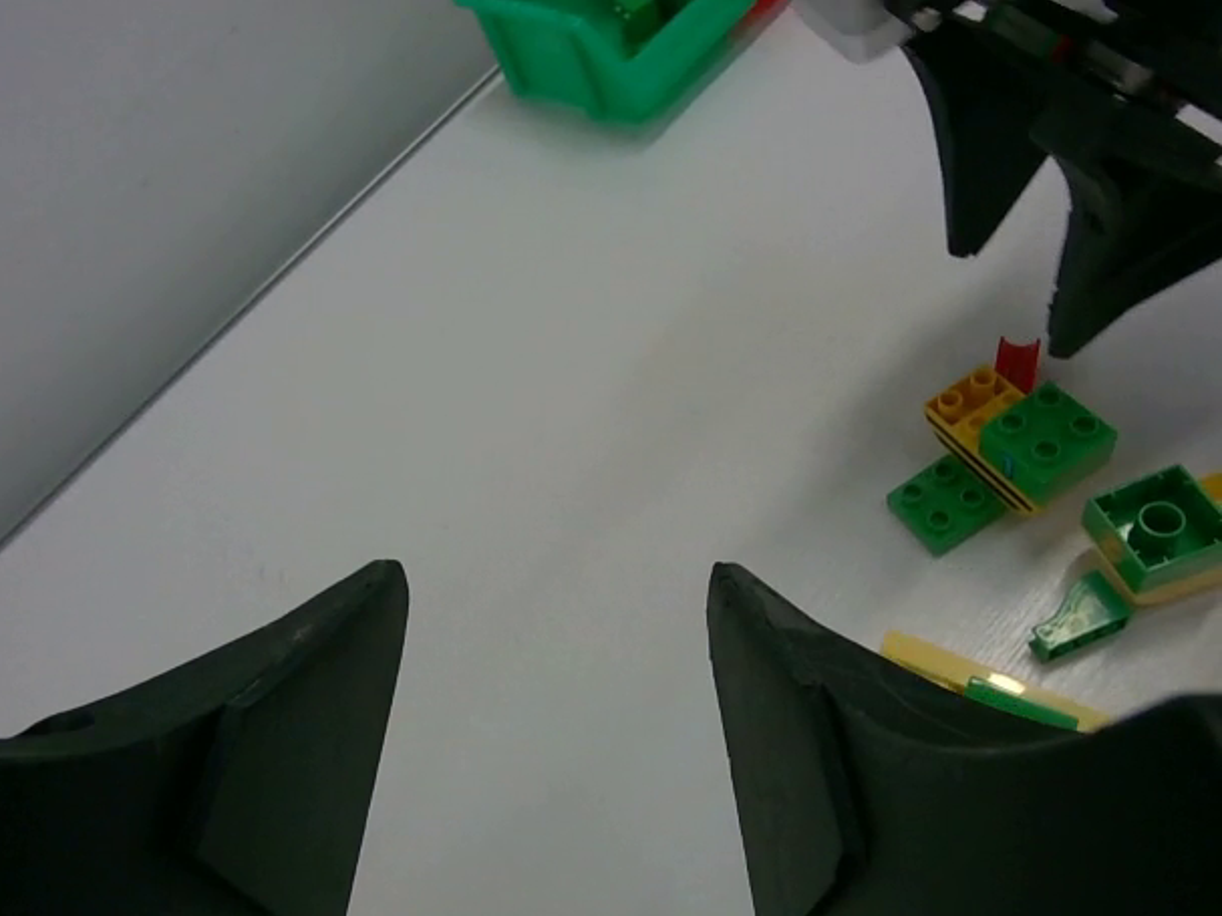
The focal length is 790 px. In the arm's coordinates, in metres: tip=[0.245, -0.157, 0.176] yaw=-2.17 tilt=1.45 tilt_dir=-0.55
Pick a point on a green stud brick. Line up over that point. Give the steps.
Green stud brick: at (1152, 526)
Where the gripper would land: (747, 779)
Error right in the image ≈ 0.150 m
Error up in the image ≈ 0.064 m
Image right, in the arm's axes = (cos(yaw), sin(yaw)) = (cos(-2.17), sin(-2.17)) = (-0.564, -0.826)
Image up, in the arm's axes = (-sin(yaw), cos(yaw)) = (0.826, -0.564)
Move = error right * image right + error up * image up = 0.150 * (-0.564, -0.826) + 0.064 * (0.826, -0.564) = (-0.032, -0.160) m
New position = tip + move = (0.245, -0.157) + (-0.032, -0.160) = (0.213, -0.317) m
Length of the move = sqrt((-0.032)^2 + (-0.160)^2) = 0.163 m
Lined up already (within 0.02 m)? 0.163 >= 0.02, so no
